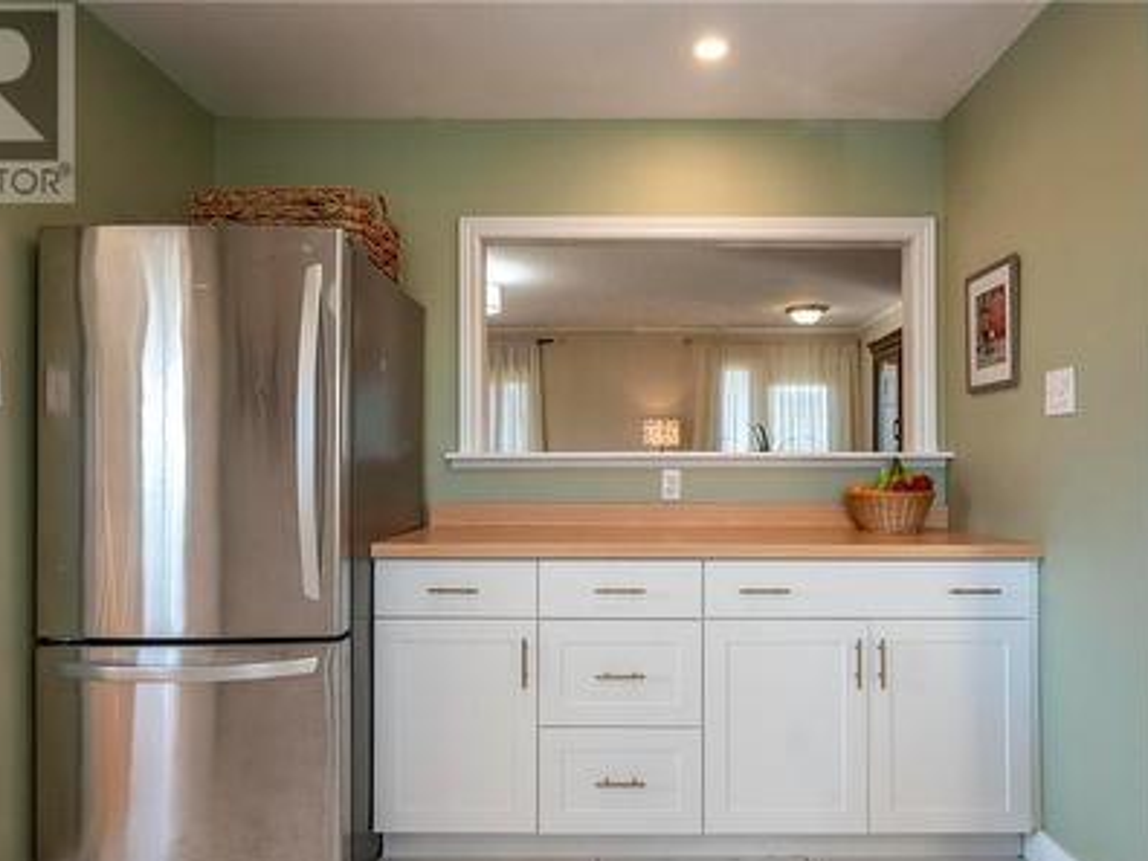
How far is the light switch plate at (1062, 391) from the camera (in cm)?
227.3
